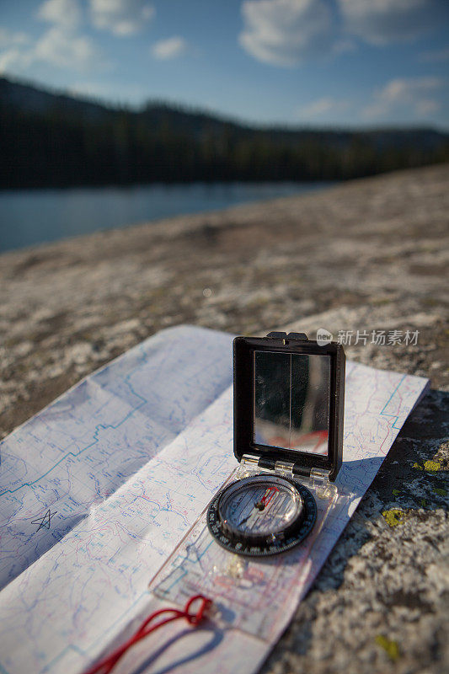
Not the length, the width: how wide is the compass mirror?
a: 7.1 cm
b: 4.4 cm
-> b
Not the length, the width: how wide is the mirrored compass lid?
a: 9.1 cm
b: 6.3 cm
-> b
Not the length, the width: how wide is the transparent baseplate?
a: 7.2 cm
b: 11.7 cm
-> a
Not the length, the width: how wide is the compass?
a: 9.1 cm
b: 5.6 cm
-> b
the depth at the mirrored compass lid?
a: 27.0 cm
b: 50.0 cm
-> a
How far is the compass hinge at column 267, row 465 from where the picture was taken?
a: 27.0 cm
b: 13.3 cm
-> a
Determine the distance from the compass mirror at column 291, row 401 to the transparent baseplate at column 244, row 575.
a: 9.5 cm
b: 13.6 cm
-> a
